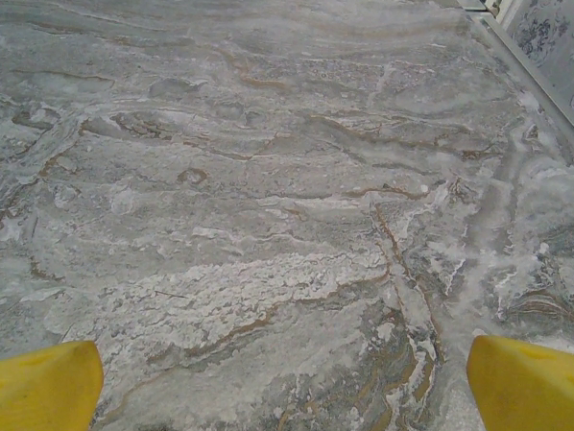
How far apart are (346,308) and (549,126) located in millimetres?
195

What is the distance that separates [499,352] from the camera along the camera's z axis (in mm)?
82

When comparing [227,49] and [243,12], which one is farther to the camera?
[243,12]

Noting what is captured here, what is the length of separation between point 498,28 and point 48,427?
44.5 cm

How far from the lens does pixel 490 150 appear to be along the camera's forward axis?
0.23m

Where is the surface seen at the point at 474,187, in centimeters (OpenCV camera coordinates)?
(10.3, -1.5, 20.6)

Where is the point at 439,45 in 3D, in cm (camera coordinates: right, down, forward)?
(12.0, -13.5, 29.6)

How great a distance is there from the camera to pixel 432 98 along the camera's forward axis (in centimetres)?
25.2

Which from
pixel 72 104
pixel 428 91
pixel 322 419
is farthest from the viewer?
pixel 428 91

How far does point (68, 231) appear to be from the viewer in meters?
0.17

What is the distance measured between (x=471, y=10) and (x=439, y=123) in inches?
9.09

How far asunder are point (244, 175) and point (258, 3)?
19.8 centimetres

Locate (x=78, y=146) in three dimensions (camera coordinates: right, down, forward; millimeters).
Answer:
(-115, -38, 203)

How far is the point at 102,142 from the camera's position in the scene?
0.675 feet

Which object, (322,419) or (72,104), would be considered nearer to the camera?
(322,419)

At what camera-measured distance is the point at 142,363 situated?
14.0cm

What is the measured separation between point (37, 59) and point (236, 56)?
13.4cm

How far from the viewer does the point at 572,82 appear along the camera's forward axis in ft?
1.10

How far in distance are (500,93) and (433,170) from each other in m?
0.10

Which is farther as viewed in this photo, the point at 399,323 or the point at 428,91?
the point at 428,91

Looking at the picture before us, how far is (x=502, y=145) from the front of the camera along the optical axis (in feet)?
0.75

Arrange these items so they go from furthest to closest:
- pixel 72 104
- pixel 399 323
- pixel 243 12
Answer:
pixel 243 12 → pixel 72 104 → pixel 399 323

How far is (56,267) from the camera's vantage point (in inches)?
6.29
